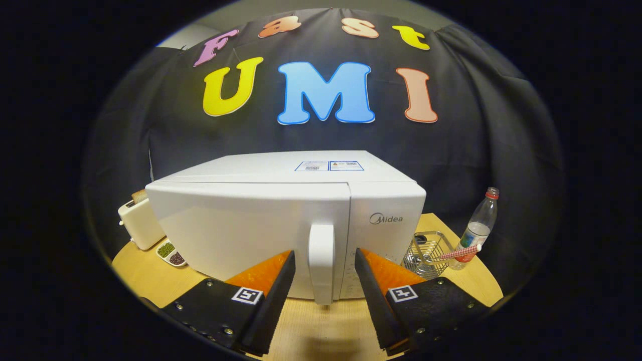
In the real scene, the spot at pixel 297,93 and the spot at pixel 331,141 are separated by twenty-four centimetres, point to point.
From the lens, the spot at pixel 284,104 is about fifty centimetres away.
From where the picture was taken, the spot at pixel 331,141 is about fifty-four centimetres away.
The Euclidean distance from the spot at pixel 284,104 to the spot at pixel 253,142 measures twenty centimetres.
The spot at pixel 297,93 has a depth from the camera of forty-nine centimetres.
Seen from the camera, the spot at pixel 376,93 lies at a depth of forty-eight centimetres.
